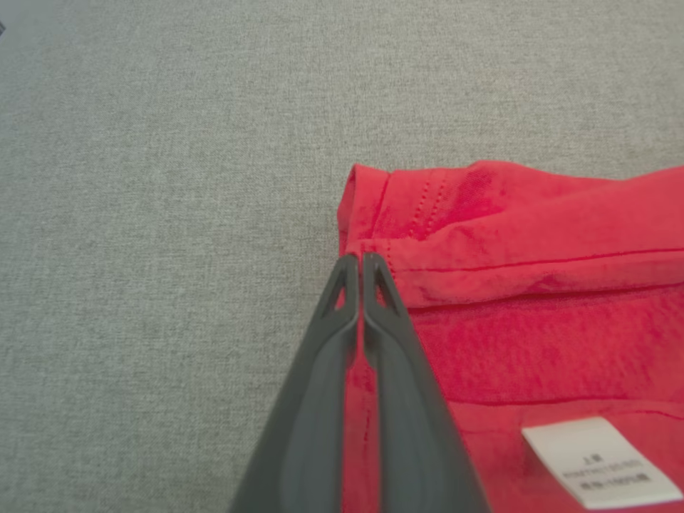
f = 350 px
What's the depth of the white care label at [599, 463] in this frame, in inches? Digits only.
3.5
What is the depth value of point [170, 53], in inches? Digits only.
8.1
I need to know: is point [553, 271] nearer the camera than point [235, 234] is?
Yes.
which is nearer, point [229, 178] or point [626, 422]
point [626, 422]
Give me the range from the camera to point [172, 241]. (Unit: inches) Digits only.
6.2
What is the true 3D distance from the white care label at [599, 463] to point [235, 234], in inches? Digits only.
5.8
